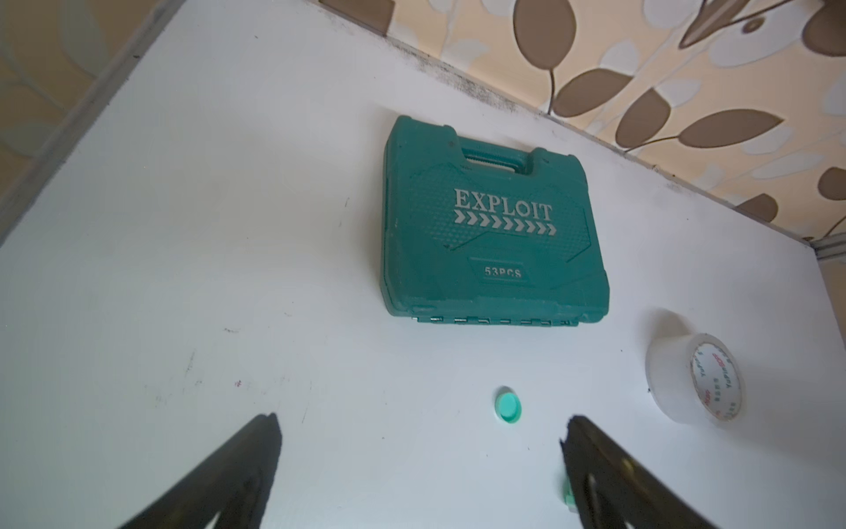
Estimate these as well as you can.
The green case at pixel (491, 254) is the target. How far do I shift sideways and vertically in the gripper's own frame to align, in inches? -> The in-plane displacement from the gripper axis to the green case at pixel (491, 254) amounts to 2.7 in to the right and 1.3 in down.
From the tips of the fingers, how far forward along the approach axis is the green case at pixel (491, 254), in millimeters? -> 198 mm more.
